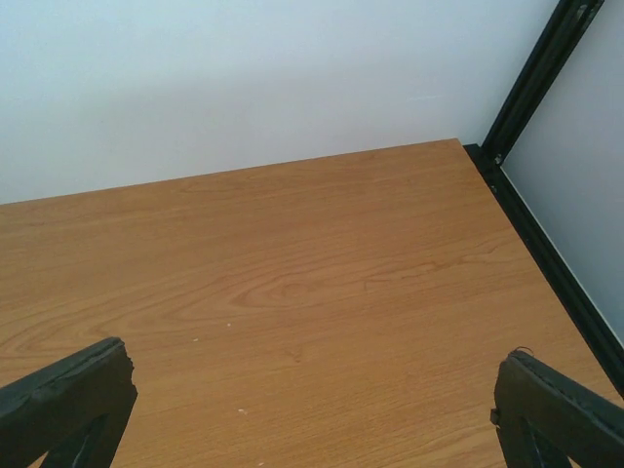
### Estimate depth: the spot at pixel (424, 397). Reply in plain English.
From the viewpoint of this photo, the spot at pixel (424, 397) is 36.1 cm away.

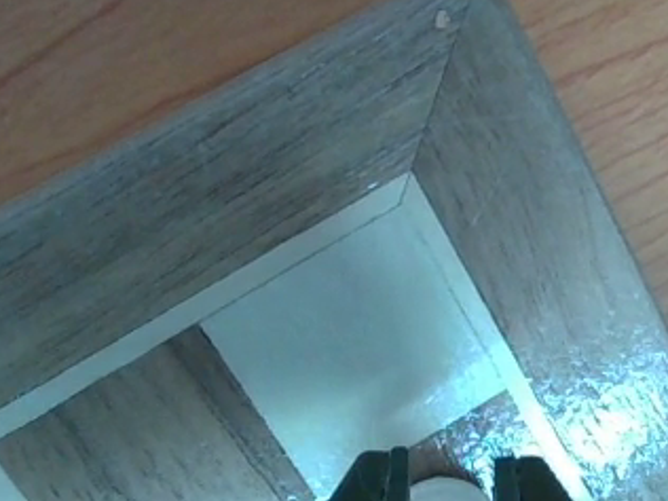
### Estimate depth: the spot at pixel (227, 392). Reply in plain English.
From the viewpoint of this photo, the spot at pixel (227, 392) is 11.1 cm away.

